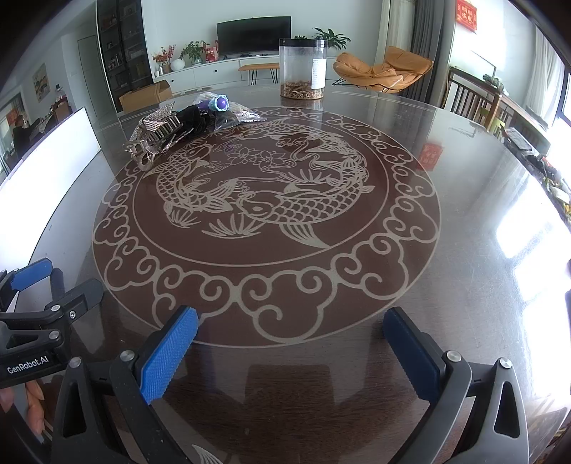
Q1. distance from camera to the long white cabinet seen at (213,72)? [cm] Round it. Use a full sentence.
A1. The image puts the long white cabinet seen at (213,72) at a depth of 197 centimeters.

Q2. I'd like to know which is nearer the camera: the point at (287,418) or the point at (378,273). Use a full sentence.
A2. Out of the point at (287,418) and the point at (378,273), closest to the camera is the point at (287,418).

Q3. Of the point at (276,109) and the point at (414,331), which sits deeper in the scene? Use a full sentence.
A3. Of the pair the point at (276,109) and the point at (414,331), the one farther out is the point at (276,109).

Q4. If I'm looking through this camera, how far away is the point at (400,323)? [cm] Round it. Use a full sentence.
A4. The point at (400,323) sits 9 centimeters from the camera.

